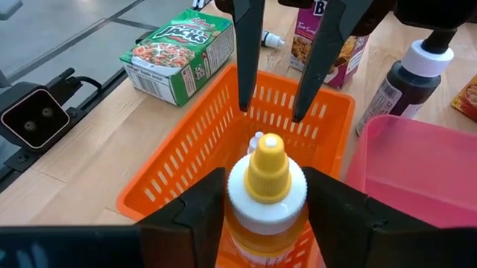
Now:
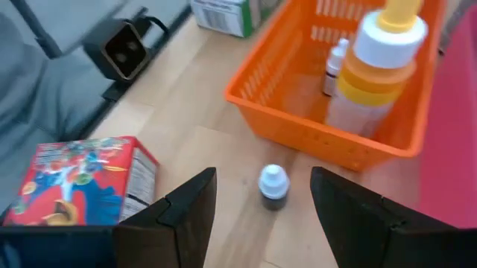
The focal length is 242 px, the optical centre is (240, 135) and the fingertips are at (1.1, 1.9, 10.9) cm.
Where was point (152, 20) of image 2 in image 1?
[83, 80]
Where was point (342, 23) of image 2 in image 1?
[276, 108]
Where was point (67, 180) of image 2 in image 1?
out of view
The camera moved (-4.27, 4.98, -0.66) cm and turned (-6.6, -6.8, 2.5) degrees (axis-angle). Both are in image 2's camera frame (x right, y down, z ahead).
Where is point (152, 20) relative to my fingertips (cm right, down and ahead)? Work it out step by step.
Match in image 1: (83, 80)
Lens distortion: small
Corrected for the turn = (83, 80) rotated by (6.6, 6.8, -2.5) degrees = (114, 61)
Disparity in y = 61 - 20 = 41 px
Pixels from centre = 61 - 135 = -74 px
Depth = (focal length * move down - pixels from centre * move ahead) / disparity = (242 * 4.98 - (-74) * (-0.66)) / 41 = (1205.16 - 48.84) / 41 = 1156.32 / 41 = 28.2 cm
Right of the camera ≈ -10.3 cm
Down from the camera ≈ -13.6 cm
From the fingertips = (right, down, depth) - fingertips = (-10.3, -13.6, 28.2) - (1.1, 1.9, 10.9) = (-11.4, -15.5, 17.3) cm
Would the fingertips close on that exact spot? no
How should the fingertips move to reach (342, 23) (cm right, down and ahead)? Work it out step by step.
Match in image 1: (276, 108)
Lens distortion: small
Corrected for the turn = (276, 108) rotated by (6.6, 6.8, -2.5) degrees = (305, 76)
Disparity in y = 76 - 23 = 53 px
Pixels from centre = 76 - 135 = -59 px
Depth = (focal length * move down - pixels from centre * move ahead) / disparity = (242 * 4.98 - (-59) * (-0.66)) / 53 = (1205.16 - 38.94) / 53 = 1166.22 / 53 = 22.0 cm
Right of the camera = (x - centre x) * depth / focal length = (342 - 240) * 22.0 / 242 = 9.3 cm
Down from the camera = (y - centre y) * depth / focal length = (23 - 135) * 22.0 / 242 = -10.2 cm
From the fingertips = (right, down, depth) - fingertips = (9.3, -10.2, 22.0) - (1.1, 1.9, 10.9) = (8.2, -12.1, 11.1) cm
Would the fingertips close on that exact spot? no
